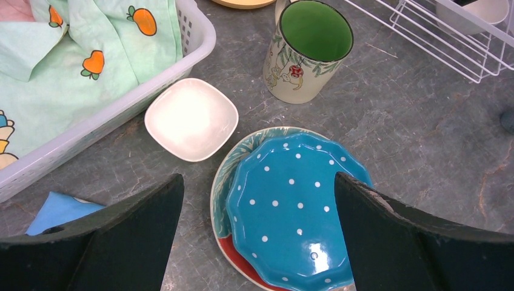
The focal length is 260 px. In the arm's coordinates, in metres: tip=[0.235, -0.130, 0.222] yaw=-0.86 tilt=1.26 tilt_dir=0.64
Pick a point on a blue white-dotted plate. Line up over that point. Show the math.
Blue white-dotted plate: pixel (280, 201)
Spot straight below the gripper: (231, 215)
Offset right in the picture ≈ 0.064 m
Offset up in the picture ≈ 0.019 m
Picture right, in the arm's axes = (cos(yaw), sin(yaw)) = (cos(-0.86), sin(-0.86)) = (0.652, -0.758)
Picture up, in the arm's axes = (-sin(yaw), cos(yaw)) = (0.758, 0.652)
Move = offset right * picture right + offset up * picture up = 0.064 * (0.652, -0.758) + 0.019 * (0.758, 0.652) = (0.056, -0.036) m
Target = tip + move = (0.235, -0.130) + (0.056, -0.036) = (0.291, -0.166) m
Distance to move = sqrt(0.056^2 + (-0.036)^2) = 0.067 m
Lined up before moving (within 0.02 m)? 0.067 >= 0.02, so no
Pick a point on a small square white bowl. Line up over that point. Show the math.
Small square white bowl: pixel (191, 116)
Spot straight below the gripper: (231, 215)
Offset right in the picture ≈ -0.057 m
Offset up in the picture ≈ 0.132 m
Picture right, in the arm's axes = (cos(yaw), sin(yaw)) = (cos(-0.86), sin(-0.86)) = (0.652, -0.758)
Picture up, in the arm's axes = (-sin(yaw), cos(yaw)) = (0.758, 0.652)
Move = offset right * picture right + offset up * picture up = -0.057 * (0.652, -0.758) + 0.132 * (0.758, 0.652) = (0.063, 0.129) m
Target = tip + move = (0.235, -0.130) + (0.063, 0.129) = (0.298, -0.001) m
Distance to move = sqrt(0.063^2 + 0.129^2) = 0.144 m
Lined up before moving (within 0.02 m)? 0.144 >= 0.02, so no
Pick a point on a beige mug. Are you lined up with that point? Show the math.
Beige mug: pixel (311, 45)
Spot straight below the gripper: (231, 215)
Offset right in the picture ≈ 0.113 m
Offset up in the picture ≈ 0.252 m
Picture right, in the arm's axes = (cos(yaw), sin(yaw)) = (cos(-0.86), sin(-0.86)) = (0.652, -0.758)
Picture up, in the arm's axes = (-sin(yaw), cos(yaw)) = (0.758, 0.652)
Move = offset right * picture right + offset up * picture up = 0.113 * (0.652, -0.758) + 0.252 * (0.758, 0.652) = (0.265, 0.079) m
Target = tip + move = (0.235, -0.130) + (0.265, 0.079) = (0.500, -0.051) m
Distance to move = sqrt(0.265^2 + 0.079^2) = 0.277 m
Lined up (within 0.02 m)? 0.277 >= 0.02, so no
